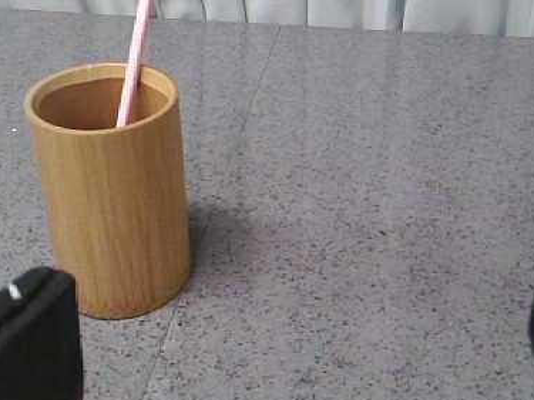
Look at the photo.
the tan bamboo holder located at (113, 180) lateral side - left
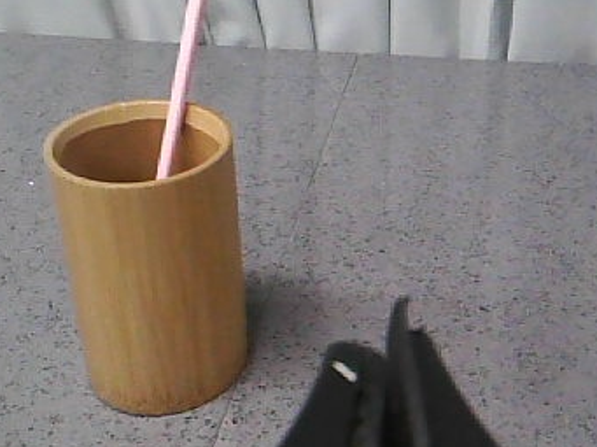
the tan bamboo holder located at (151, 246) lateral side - left
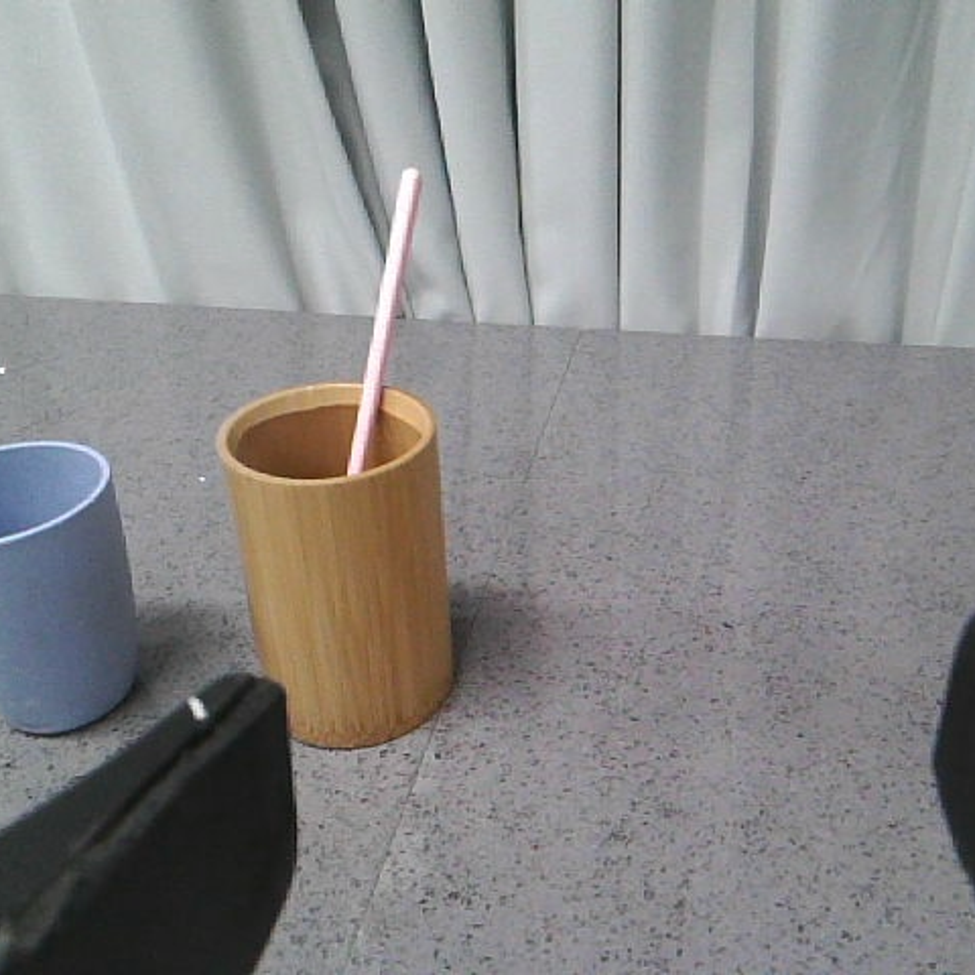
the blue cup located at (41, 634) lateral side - left
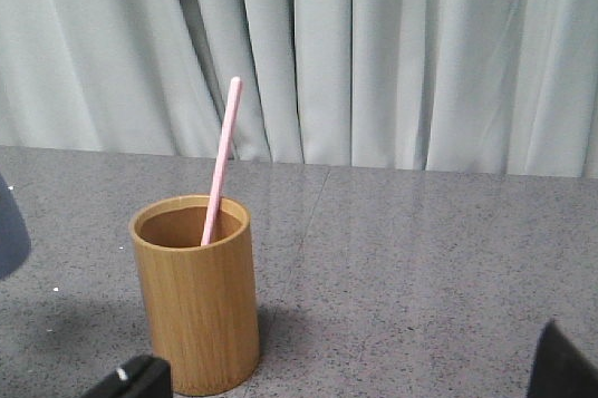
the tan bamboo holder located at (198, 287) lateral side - left
